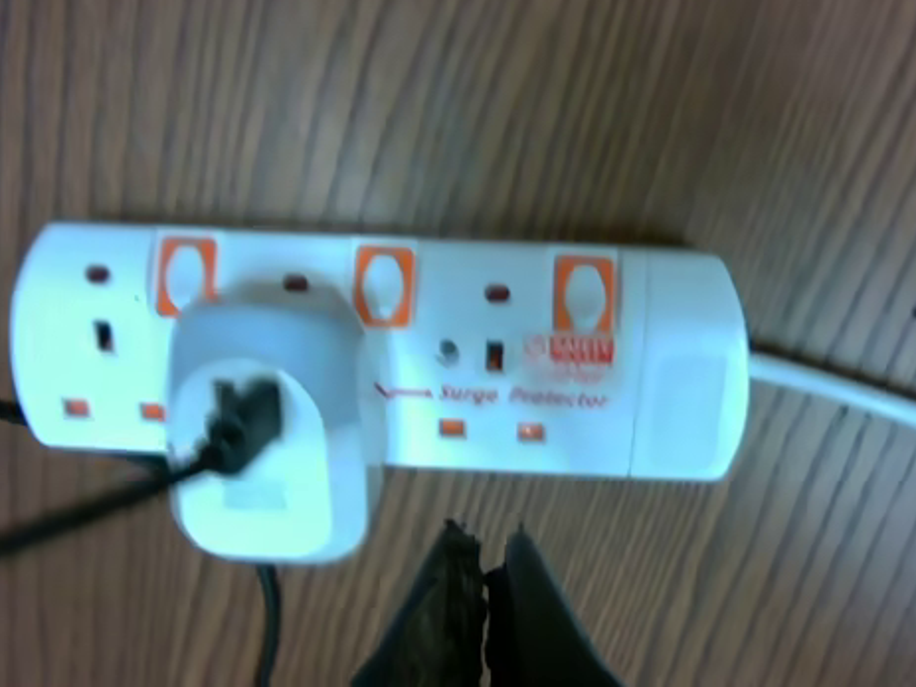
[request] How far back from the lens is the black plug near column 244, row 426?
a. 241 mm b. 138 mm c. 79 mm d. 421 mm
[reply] b
